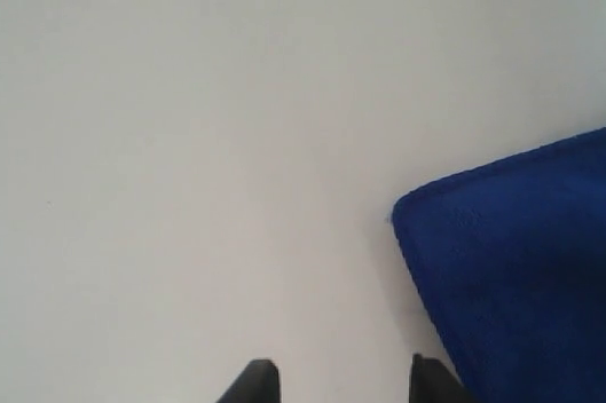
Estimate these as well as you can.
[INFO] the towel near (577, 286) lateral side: Right.
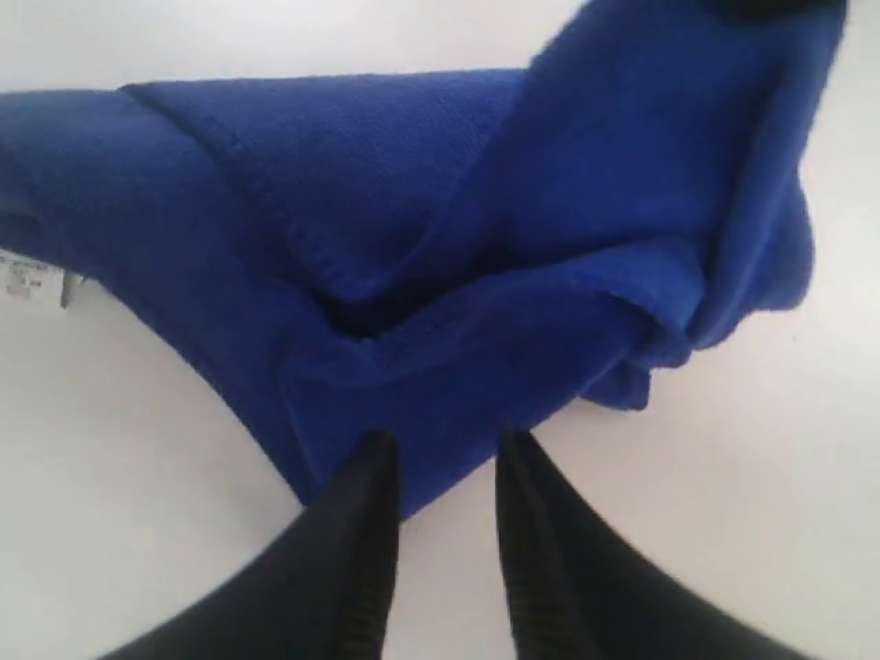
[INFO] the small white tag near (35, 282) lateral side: Left.
